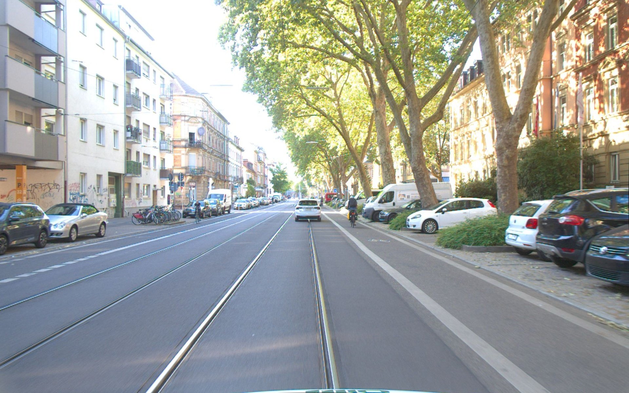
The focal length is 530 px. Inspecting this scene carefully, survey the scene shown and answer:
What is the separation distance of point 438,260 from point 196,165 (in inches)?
2546

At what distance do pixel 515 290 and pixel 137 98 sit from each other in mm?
44451

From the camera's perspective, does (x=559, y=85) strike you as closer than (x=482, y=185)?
Yes

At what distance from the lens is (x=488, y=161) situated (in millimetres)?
49494

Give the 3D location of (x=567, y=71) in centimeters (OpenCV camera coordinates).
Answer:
(1622, -760, 3459)

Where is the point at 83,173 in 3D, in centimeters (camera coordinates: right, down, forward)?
(-1571, -129, 3519)

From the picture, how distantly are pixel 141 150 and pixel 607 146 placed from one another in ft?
122

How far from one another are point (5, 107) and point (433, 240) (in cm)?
1985

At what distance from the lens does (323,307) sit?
7.49 m

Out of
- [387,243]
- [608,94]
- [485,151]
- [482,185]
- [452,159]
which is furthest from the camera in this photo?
[452,159]

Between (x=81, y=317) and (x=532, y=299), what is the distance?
6.72m

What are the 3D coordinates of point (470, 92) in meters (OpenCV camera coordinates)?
(15.63, -9.91, 54.73)

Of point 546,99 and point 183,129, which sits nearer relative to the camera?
point 546,99

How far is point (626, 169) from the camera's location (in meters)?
27.8

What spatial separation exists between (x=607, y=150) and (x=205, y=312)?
28.9m

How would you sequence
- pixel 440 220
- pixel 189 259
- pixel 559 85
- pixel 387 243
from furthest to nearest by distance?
1. pixel 559 85
2. pixel 440 220
3. pixel 387 243
4. pixel 189 259

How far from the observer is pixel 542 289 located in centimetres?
939

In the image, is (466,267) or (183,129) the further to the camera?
(183,129)

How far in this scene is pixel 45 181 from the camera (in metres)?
32.6

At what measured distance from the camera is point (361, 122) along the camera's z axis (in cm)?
5238

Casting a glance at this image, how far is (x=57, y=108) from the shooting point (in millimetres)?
28940

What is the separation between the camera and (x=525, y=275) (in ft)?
35.8

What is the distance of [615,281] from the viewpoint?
8641 millimetres
